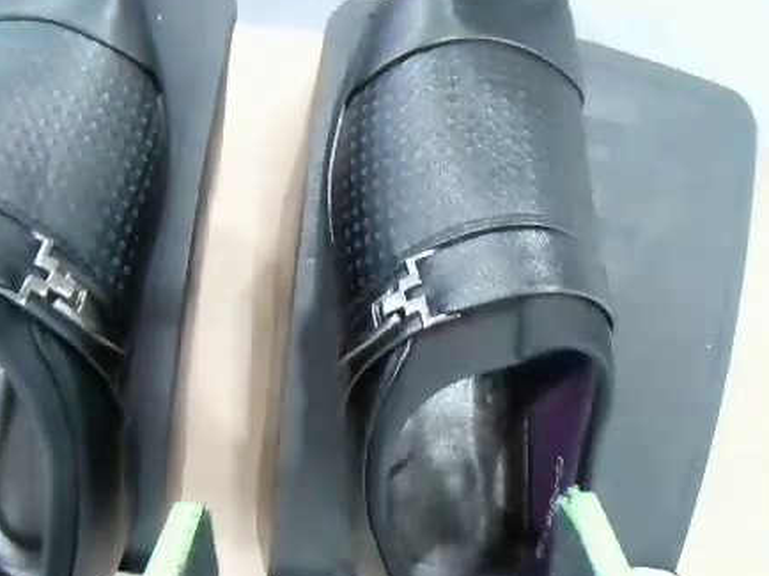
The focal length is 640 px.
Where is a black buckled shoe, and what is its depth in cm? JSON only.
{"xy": [477, 357], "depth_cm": 16.6}
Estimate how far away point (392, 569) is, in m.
0.18
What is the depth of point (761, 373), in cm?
38.3
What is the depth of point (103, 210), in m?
0.19
